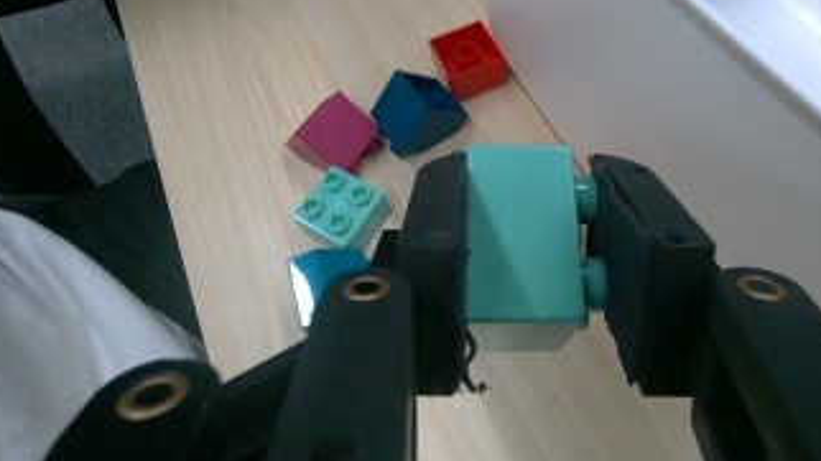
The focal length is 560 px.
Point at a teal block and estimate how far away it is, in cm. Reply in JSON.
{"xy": [345, 210], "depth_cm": 25.3}
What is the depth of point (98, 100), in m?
1.17
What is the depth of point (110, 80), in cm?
119.2
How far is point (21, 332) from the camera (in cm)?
26.7
